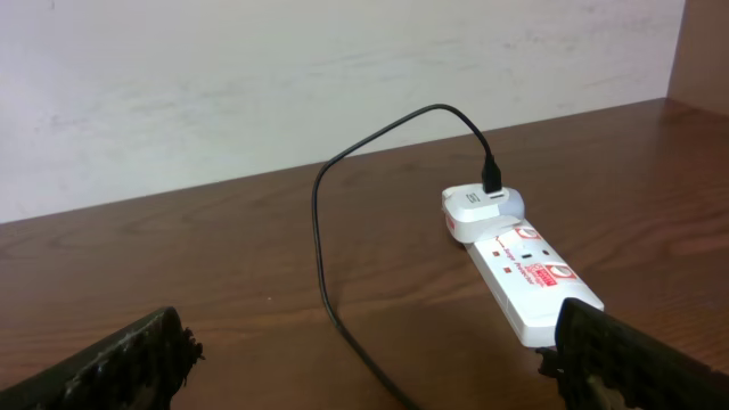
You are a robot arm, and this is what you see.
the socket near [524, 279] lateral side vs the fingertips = right
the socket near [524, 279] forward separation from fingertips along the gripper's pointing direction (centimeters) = 17.4
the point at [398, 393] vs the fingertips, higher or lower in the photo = lower
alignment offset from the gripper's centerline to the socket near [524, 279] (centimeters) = right 13.1, down 10.8
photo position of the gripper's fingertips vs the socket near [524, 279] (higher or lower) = lower
